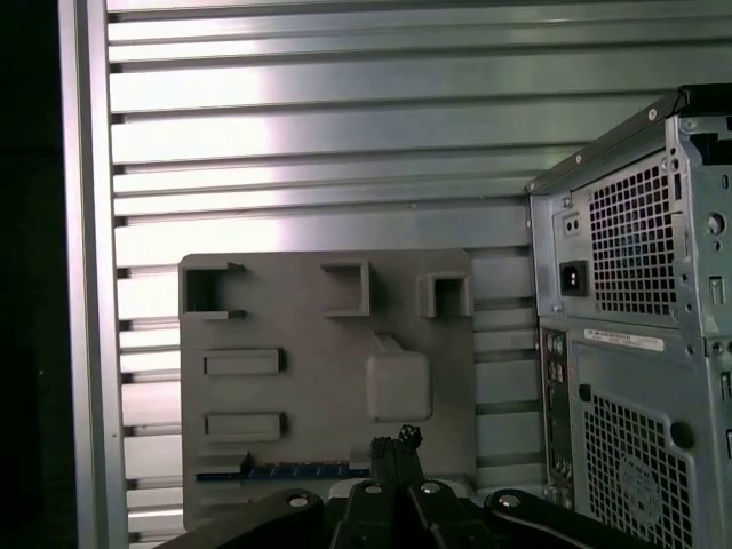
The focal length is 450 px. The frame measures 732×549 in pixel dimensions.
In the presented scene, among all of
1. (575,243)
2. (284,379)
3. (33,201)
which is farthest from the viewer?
(33,201)

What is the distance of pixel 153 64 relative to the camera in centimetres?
34.7

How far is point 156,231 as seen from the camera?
1.123 feet

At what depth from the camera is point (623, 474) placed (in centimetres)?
23.5

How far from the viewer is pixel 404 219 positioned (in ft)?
1.134

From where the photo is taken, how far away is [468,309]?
0.301 meters

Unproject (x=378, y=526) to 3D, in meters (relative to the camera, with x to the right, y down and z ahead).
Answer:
(0.002, 0.052, 0.094)

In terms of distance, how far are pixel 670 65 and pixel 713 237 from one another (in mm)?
257

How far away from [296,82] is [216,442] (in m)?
0.277

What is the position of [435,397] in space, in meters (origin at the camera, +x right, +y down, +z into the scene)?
(0.052, 0.088, 0.337)

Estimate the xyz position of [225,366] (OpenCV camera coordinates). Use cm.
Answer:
(-10.1, 6.3, 32.5)

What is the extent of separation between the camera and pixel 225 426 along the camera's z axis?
1.063 feet

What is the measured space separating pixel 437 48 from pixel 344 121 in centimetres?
9.3

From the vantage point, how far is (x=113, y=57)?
0.345 m

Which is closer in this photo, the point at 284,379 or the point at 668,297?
the point at 668,297

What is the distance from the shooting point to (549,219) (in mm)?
336

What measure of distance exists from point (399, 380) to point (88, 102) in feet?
1.069

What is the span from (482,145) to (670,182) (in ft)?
0.581

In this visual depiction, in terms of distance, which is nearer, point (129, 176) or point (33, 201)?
point (129, 176)

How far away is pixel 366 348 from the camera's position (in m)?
0.336

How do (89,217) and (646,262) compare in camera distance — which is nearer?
(646,262)

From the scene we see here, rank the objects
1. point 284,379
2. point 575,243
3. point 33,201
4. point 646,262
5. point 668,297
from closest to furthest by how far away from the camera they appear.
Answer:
point 668,297 → point 646,262 → point 575,243 → point 284,379 → point 33,201

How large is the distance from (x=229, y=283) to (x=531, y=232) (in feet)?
0.756
